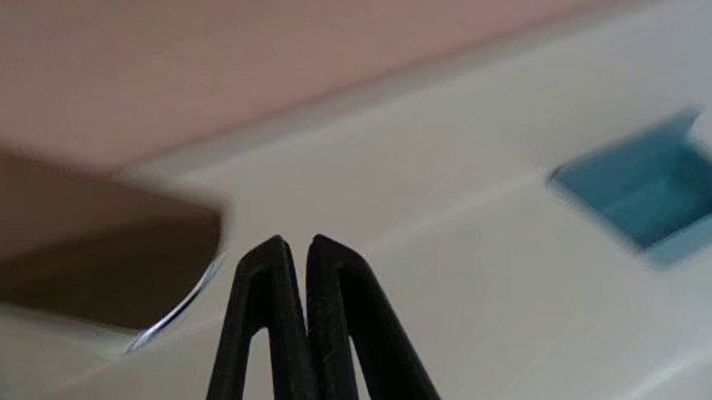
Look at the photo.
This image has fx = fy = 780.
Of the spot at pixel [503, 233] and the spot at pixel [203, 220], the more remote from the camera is the spot at pixel [503, 233].
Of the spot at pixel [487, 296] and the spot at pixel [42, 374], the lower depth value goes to the spot at pixel [42, 374].
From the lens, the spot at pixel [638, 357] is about 13 in away.
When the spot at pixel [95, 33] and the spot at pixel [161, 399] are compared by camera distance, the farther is the spot at pixel [161, 399].
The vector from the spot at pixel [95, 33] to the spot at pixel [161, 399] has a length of 6 in.
